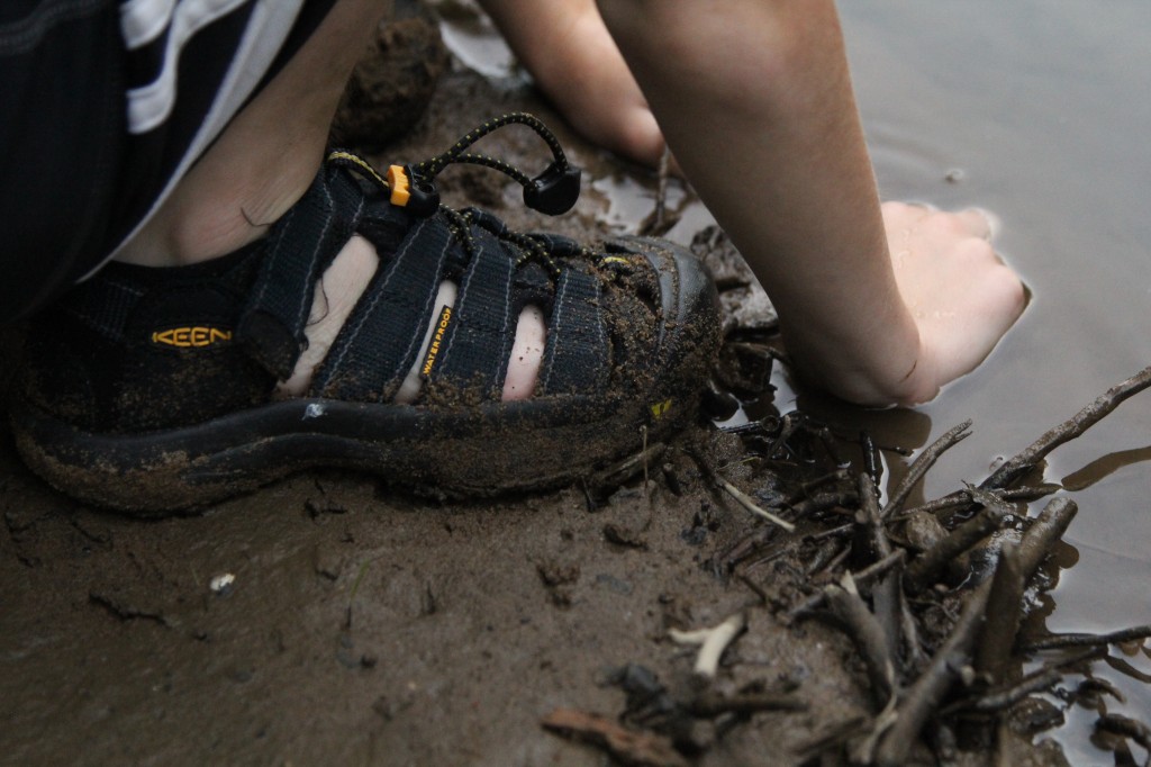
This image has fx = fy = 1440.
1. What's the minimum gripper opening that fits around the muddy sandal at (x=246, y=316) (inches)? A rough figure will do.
My estimate is 4 inches.
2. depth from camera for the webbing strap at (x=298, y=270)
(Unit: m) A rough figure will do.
I'd say 0.44 meters.
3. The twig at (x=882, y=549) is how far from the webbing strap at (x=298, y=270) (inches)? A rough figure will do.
Looks like 8 inches.
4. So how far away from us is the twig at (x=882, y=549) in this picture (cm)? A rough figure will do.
The depth is 44 centimeters.
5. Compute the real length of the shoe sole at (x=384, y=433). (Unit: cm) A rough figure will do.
It measures roughly 21 centimeters.
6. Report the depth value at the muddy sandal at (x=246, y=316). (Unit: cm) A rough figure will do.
That's 43 centimeters.
